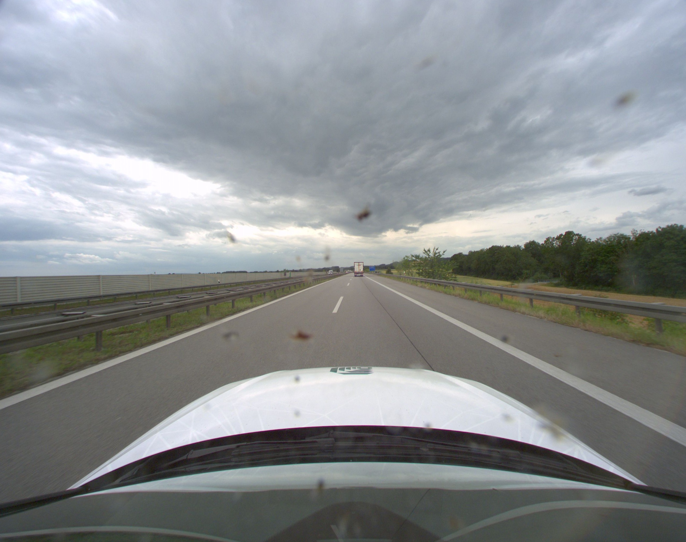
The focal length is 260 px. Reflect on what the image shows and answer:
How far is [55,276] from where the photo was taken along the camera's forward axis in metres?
17.4

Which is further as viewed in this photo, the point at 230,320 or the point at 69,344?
the point at 230,320

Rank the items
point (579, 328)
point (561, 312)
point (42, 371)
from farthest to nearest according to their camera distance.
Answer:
point (561, 312) → point (579, 328) → point (42, 371)

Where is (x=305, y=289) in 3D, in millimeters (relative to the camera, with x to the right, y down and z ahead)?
(-3626, 1709, 21934)

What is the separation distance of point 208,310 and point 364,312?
6.44 m

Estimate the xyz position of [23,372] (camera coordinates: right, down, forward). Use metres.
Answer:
(-5.14, 1.61, 4.06)

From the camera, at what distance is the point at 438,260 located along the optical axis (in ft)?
128

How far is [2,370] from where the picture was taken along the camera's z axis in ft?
13.0

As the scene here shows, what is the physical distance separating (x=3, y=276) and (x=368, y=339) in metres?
22.3

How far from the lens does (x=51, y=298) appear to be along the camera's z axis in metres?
17.1

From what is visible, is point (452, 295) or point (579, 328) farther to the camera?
point (452, 295)

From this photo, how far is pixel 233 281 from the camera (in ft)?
146

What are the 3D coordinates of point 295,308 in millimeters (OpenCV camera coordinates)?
(-2169, 1613, 10674)

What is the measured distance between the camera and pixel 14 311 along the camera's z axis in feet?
47.4

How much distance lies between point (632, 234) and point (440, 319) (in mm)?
102798

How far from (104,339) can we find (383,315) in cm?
739

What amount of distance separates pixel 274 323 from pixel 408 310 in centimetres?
499

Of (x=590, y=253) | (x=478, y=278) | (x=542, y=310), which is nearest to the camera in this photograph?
(x=542, y=310)

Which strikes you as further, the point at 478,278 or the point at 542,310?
the point at 478,278

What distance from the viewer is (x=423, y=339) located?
18.4ft

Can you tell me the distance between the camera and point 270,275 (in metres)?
64.9

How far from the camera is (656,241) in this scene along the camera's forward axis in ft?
204

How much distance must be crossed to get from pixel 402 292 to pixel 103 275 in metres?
23.7
